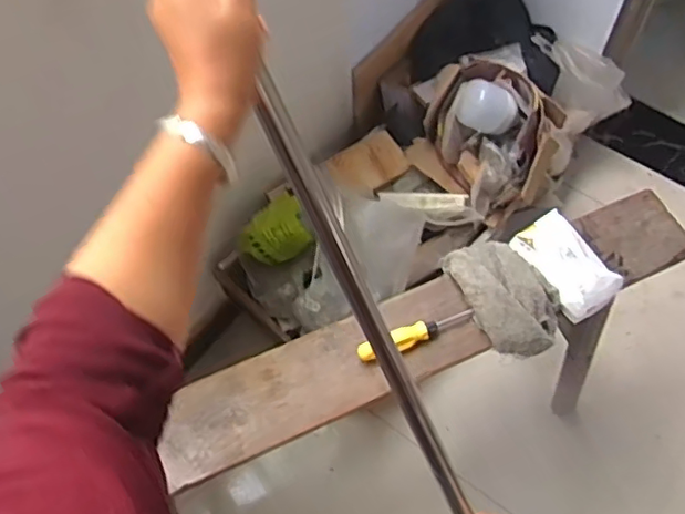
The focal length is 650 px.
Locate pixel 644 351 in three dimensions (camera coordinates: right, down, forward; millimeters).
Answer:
(645, 202, 1367)

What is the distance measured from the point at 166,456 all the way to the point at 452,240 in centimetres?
65.2

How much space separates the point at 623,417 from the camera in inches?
52.49

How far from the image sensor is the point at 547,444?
1325mm

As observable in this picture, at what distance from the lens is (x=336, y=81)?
4.192 ft

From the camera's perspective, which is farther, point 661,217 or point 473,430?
point 473,430

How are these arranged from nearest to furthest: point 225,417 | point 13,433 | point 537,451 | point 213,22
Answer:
point 13,433 < point 213,22 < point 225,417 < point 537,451

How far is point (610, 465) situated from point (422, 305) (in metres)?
0.641

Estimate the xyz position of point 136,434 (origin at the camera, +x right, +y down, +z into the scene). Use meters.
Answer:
(-0.106, 0.091, 0.338)

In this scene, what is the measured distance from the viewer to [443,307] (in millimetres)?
956

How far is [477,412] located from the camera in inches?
52.96

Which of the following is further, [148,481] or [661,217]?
[661,217]

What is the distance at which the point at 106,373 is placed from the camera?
0.332m

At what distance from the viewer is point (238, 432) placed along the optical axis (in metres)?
0.913

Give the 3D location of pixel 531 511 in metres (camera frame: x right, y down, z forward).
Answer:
(0.384, 0.515, 1.306)

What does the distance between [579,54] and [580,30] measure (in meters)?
0.051

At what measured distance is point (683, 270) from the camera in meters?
1.427

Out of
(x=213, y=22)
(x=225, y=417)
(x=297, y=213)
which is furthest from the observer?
(x=297, y=213)

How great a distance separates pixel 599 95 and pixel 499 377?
24.85 inches

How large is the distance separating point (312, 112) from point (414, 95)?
0.719 ft

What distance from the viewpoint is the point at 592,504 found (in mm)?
1289

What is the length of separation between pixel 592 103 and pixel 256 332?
2.906 feet

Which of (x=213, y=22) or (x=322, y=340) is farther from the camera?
(x=322, y=340)
